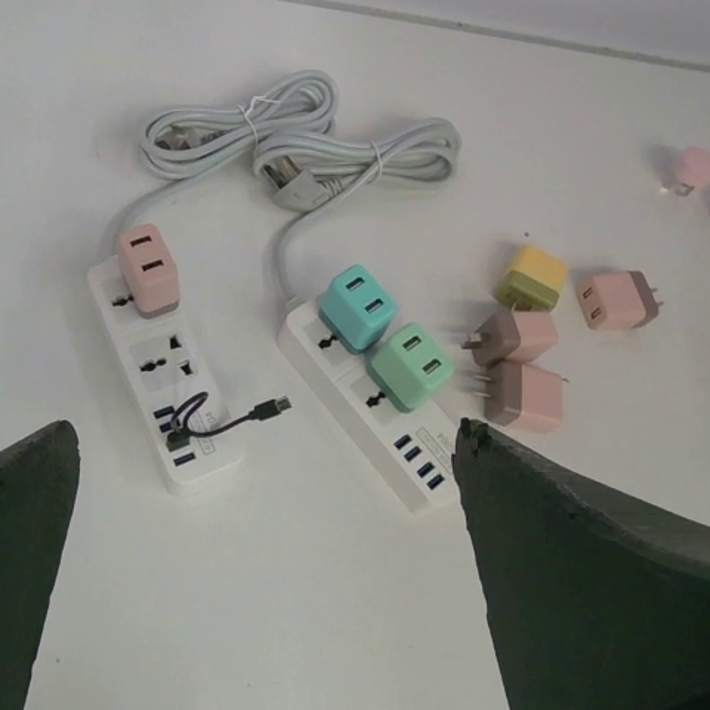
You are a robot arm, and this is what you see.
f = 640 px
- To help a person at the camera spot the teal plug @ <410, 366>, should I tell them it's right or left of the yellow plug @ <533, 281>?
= left
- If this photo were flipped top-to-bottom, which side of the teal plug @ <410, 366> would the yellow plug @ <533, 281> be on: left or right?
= right
